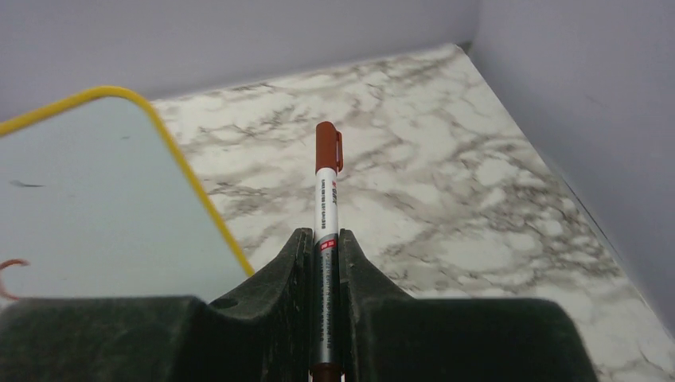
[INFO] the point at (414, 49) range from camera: 61 cm
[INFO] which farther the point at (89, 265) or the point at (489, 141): the point at (489, 141)
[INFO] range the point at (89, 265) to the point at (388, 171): 34 cm
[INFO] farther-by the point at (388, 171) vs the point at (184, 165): 24 cm
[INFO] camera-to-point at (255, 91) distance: 57 cm
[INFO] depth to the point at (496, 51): 57 cm
